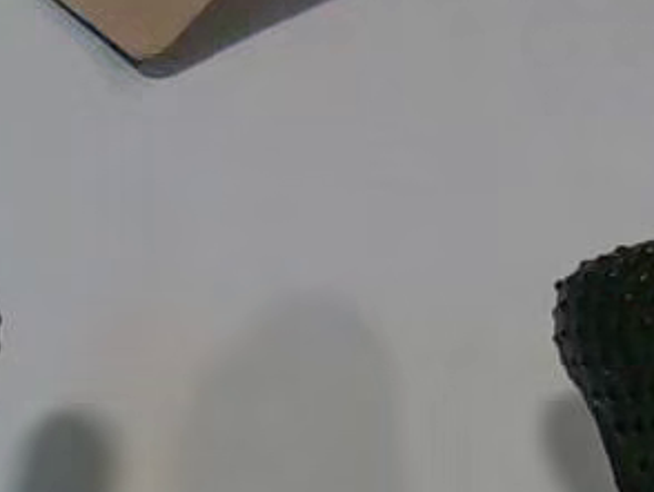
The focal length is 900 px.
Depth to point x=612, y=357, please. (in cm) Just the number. 8.6
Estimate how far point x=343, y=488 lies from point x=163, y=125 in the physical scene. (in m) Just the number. 0.080
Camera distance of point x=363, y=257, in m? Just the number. 0.149
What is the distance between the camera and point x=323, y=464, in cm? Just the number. 12.4
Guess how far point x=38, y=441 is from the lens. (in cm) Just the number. 12.3
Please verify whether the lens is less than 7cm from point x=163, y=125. no
